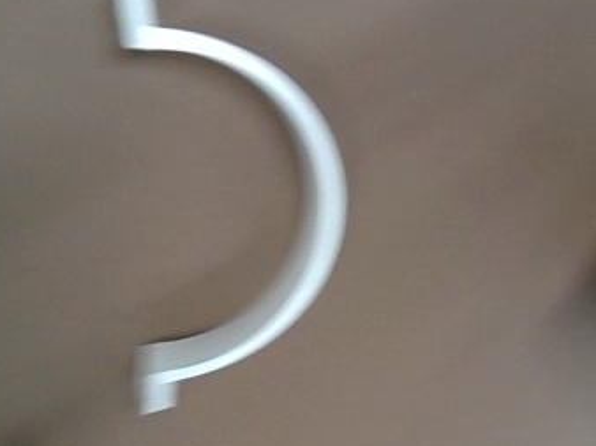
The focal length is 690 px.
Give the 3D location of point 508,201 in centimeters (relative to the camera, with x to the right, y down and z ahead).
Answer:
(12.0, -1.2, 38.1)

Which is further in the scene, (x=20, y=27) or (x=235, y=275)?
(x=235, y=275)

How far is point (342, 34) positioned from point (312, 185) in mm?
73

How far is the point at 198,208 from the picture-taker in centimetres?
32.9

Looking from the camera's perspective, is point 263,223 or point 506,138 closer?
point 263,223

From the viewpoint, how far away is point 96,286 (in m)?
0.326

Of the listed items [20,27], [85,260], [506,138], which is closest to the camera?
[20,27]

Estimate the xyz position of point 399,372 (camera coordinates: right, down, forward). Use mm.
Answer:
(60, 88, 395)

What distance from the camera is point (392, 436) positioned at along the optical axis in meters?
0.408

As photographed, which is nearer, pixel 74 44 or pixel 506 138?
pixel 74 44

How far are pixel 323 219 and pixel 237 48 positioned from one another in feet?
0.293

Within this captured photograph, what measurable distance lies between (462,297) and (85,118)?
0.225m

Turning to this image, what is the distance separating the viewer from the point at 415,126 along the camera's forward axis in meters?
0.350

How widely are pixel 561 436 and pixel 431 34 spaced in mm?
292

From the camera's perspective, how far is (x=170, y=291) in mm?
338

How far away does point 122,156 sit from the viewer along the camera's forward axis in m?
0.312

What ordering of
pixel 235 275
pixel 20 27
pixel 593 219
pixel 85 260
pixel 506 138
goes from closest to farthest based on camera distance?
pixel 20 27 < pixel 85 260 < pixel 235 275 < pixel 506 138 < pixel 593 219

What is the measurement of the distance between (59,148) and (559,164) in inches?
10.44

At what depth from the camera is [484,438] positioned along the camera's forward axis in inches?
16.99

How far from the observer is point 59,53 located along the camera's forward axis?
29.2 centimetres

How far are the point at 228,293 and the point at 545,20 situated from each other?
0.714 ft

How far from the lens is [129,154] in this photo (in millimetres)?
312

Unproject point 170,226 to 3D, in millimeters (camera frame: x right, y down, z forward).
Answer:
(-60, 2, 328)
